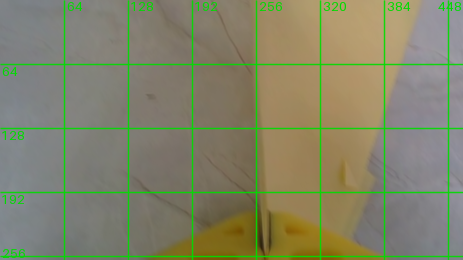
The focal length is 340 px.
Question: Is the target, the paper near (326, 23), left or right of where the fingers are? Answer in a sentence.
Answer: The paper near (326, 23) lies to the gripper's right.

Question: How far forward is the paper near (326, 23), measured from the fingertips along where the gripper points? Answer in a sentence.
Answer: Along the gripper's pointing direction, the paper near (326, 23) lies ahead of the fingertips by 2.3 inches.

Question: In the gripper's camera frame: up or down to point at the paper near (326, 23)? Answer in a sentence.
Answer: In the gripper's camera frame, the direction toward the paper near (326, 23) is up.

